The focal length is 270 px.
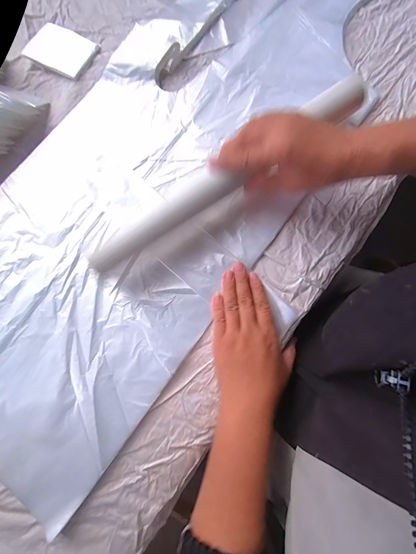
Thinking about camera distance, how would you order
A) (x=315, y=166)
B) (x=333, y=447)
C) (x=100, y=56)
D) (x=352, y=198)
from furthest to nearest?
(x=100, y=56) → (x=352, y=198) → (x=315, y=166) → (x=333, y=447)

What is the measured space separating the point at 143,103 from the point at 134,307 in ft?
0.871

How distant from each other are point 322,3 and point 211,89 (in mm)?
203

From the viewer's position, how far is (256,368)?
26.9 cm

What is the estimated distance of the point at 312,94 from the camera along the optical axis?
35.0cm

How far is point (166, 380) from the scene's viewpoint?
0.958 feet

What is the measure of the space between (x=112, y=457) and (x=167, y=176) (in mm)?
323

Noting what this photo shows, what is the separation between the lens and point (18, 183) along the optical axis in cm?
34.1

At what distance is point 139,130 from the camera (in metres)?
0.351

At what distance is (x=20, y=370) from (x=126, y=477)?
16.2cm

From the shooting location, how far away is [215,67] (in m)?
0.360

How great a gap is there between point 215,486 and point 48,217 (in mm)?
334

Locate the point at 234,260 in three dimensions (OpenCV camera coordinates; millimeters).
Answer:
(30, -19, 318)

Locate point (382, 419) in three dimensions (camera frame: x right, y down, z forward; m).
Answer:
(0.111, 0.091, 0.173)

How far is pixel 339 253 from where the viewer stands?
0.326 metres

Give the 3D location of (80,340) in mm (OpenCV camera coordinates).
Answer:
(-142, 71, 305)

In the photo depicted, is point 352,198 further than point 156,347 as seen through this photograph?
Yes

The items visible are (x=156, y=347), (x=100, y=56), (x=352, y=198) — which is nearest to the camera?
(x=156, y=347)

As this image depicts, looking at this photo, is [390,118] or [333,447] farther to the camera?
[390,118]

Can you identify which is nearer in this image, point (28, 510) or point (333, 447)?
point (333, 447)

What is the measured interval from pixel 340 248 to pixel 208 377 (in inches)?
8.48

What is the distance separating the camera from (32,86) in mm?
376

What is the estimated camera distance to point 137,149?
345 millimetres
